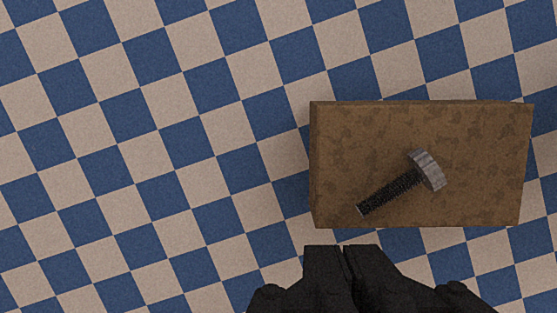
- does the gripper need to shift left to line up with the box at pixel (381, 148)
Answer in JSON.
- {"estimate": false}
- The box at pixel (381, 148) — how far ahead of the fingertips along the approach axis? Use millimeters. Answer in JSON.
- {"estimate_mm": 11}
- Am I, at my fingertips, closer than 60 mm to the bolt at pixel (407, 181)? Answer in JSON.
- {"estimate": true}
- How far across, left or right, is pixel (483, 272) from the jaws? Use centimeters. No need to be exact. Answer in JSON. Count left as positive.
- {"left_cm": -7}
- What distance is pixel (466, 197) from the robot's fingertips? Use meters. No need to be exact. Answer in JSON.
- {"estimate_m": 0.05}
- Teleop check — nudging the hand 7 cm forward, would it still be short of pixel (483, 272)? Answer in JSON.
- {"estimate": false}
